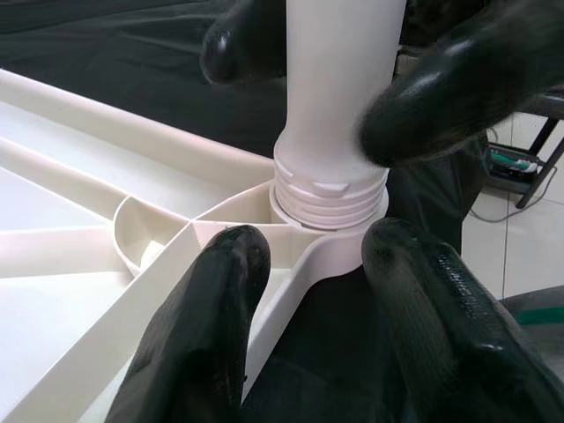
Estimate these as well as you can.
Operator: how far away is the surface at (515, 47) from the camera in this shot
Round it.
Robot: 7 centimetres.
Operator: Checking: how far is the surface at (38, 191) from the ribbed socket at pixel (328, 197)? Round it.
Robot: 19 centimetres.
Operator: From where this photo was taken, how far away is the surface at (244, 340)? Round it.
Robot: 7 centimetres.
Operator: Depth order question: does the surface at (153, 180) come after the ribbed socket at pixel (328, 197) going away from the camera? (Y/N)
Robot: Y.
